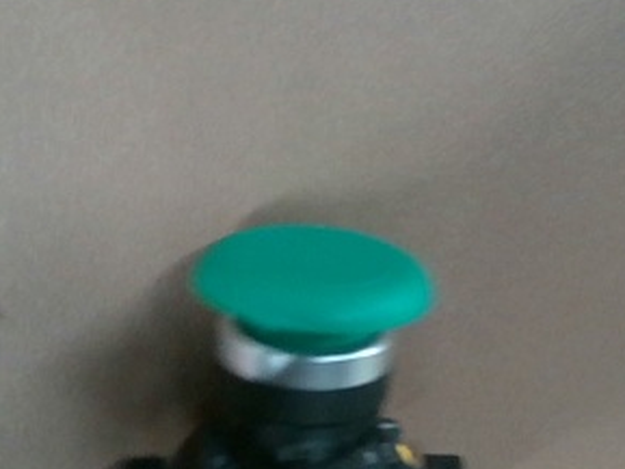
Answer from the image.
measured depth of the spot at pixel (537, 329): 17 centimeters
depth at the spot at pixel (130, 163): 15 centimeters
depth reading for the spot at pixel (104, 176): 15 centimeters
